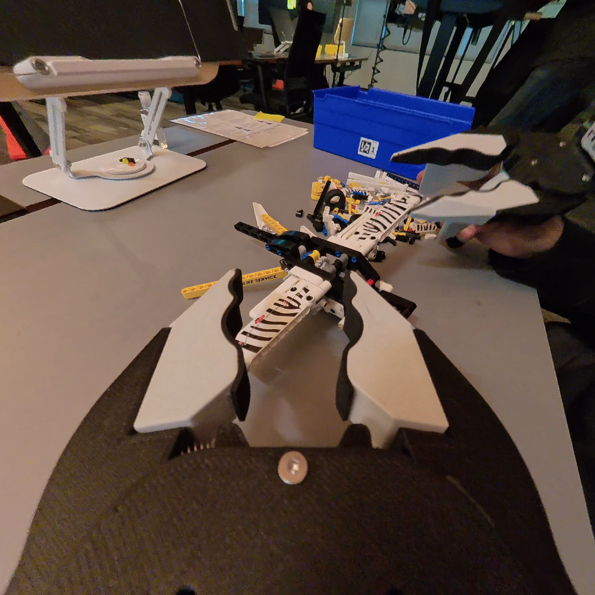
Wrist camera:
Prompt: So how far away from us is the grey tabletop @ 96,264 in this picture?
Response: 259 mm

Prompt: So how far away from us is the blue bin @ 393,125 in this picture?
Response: 459 mm

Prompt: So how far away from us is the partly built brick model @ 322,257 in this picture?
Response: 211 mm

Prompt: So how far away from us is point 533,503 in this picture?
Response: 49 mm

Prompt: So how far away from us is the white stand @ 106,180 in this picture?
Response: 378 mm

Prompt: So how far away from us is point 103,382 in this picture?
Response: 178 mm

